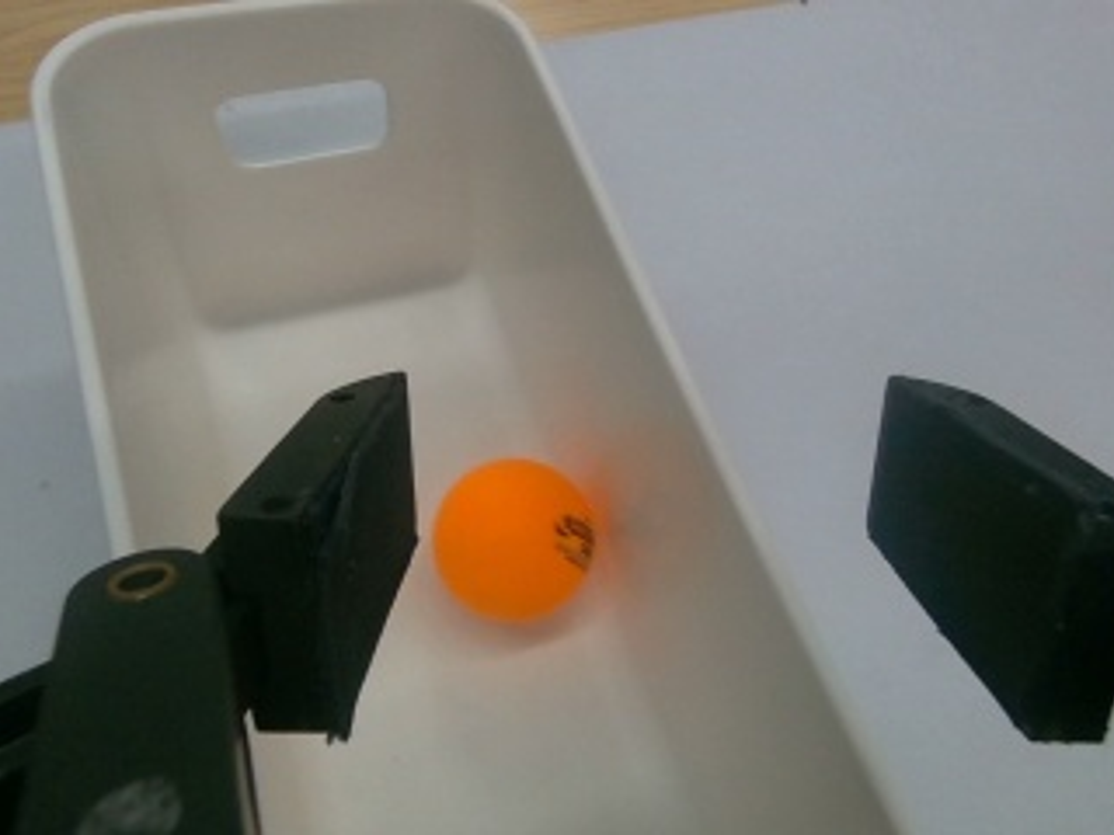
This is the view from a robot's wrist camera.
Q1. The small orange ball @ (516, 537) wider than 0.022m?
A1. yes

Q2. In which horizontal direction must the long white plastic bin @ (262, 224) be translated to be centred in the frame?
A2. right

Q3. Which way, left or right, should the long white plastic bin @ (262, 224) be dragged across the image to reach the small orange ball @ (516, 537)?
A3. right

